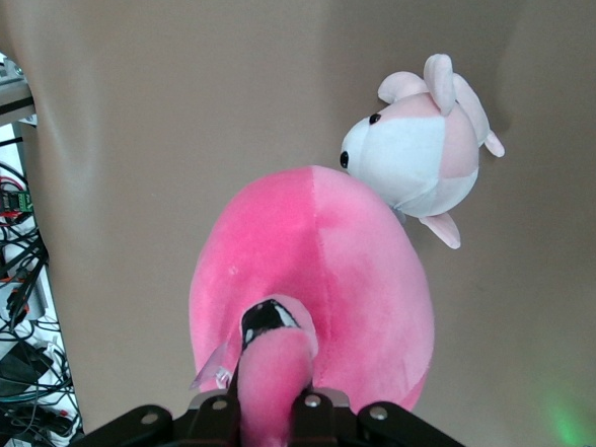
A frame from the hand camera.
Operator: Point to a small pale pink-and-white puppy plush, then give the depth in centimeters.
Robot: (416, 155), 30.0 cm
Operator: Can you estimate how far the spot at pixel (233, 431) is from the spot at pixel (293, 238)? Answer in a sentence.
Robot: The estimated distance from the spot at pixel (233, 431) to the spot at pixel (293, 238) is 7.6 cm.
